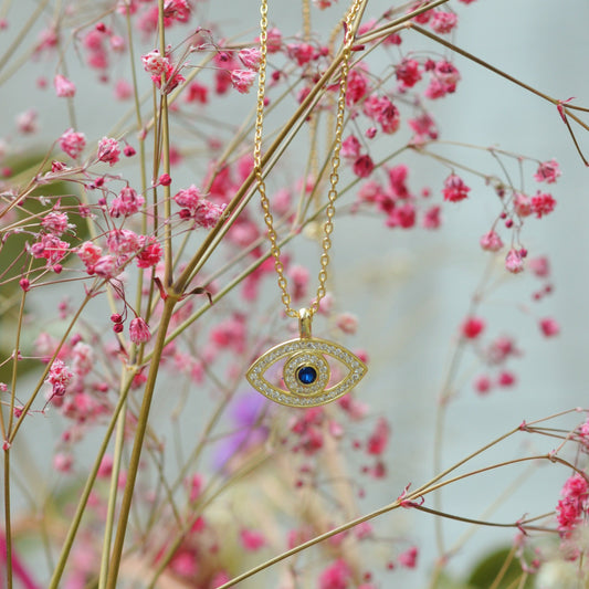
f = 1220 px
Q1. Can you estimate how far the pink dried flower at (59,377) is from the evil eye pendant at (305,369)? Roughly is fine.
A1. About 0.05 metres

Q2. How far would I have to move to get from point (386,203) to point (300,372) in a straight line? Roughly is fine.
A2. About 0.06 metres

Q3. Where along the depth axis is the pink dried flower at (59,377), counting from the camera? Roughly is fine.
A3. About 0.19 metres

